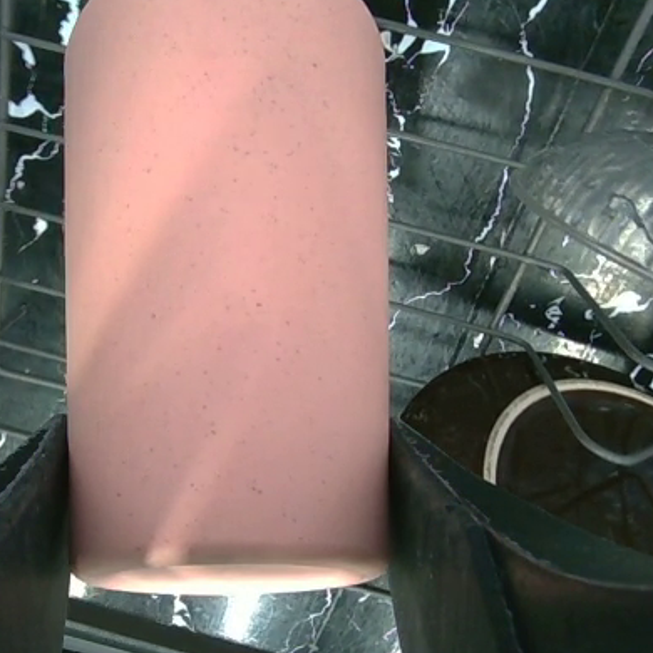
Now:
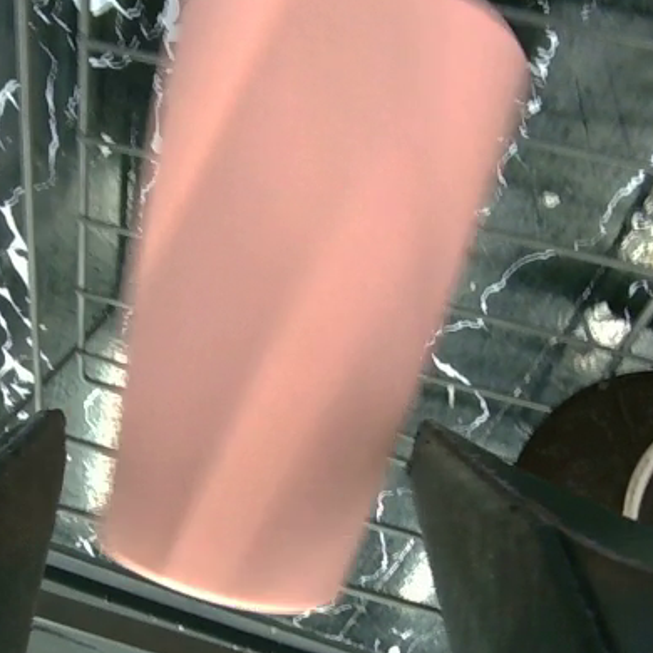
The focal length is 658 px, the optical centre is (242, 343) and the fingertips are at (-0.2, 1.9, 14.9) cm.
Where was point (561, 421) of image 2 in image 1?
[435, 389]
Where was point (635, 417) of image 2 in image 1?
[500, 388]
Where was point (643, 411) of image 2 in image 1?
[506, 379]
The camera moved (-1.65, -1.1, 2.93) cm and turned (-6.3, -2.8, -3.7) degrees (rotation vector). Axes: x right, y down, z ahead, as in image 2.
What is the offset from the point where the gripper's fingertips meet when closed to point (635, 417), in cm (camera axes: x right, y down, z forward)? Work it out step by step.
In image 1: (500, 388)
Lens distortion: small
Without the rotation = (500, 388) rotated by (6.3, 2.8, 3.7) degrees = (536, 334)
Disparity in x = 536 − 635 = -99 px
Pixels from centre = 536 − 242 = 294 px
Depth = (focal length × move right − pixels from centre × move ahead) ÷ disparity = (658 × (-1.65) − 294 × 2.93) ÷ (-99) = (-1085.7 − 861.42) ÷ (-99) = -1947.12 ÷ (-99) = 19.7 cm
Right of the camera = (x − centre x) × depth ÷ focal length = (635 − 242) × 19.7 ÷ 658 = 11.8 cm
Down from the camera = (y − centre y) × depth ÷ focal length = (417 − 343) × 19.7 ÷ 658 = 2.2 cm
From the fingertips = (right, down, depth) − fingertips = (11.8, 2.2, 19.7) − (-0.2, 1.9, 14.9) = (12.0, 0.3, 4.8) cm
Would the fingertips close on that exact spot? no
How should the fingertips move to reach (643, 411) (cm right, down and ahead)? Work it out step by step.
In image 1: (506, 379)
Lens distortion: small
Without the rotation = (506, 379) rotated by (6.3, 2.8, 3.7) degrees = (543, 325)
Disparity in x = 543 − 643 = -100 px
Pixels from centre = 543 − 242 = 301 px
Depth = (focal length × move right − pixels from centre × move ahead) ÷ disparity = (658 × (-1.65) − 301 × 2.93) ÷ (-100) = (-1085.7 − 881.93) ÷ (-100) = -1967.63 ÷ (-100) = 19.7 cm
Right of the camera ≈ 12.2 cm
Down from the camera ≈ 2.0 cm
From the fingertips = (right, down, depth) − fingertips = (12.2, 2.0, 19.7) − (-0.2, 1.9, 14.9) = (12.4, 0.1, 4.8) cm
Would the fingertips close on that exact spot? no
